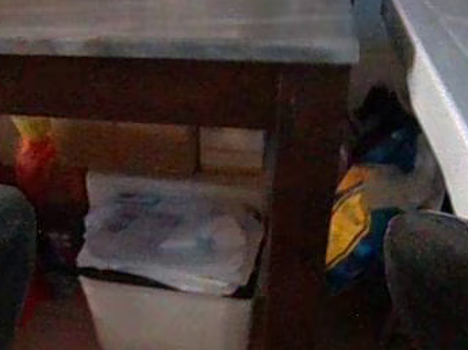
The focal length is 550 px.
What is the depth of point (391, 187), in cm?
83.3
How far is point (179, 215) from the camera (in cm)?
103.2
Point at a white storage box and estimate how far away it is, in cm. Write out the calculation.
Location: (196, 330)
Edges: (94, 317), (248, 337)
Size in the image = sqrt((248 - 94)^2 + (337 - 317)^2) = 155 px
Actual size: about 29.2 cm
Distance = focal length * actual size / size in the image = 550 * 29.2 / 155 = 103.6 cm
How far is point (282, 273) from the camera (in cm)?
61.6
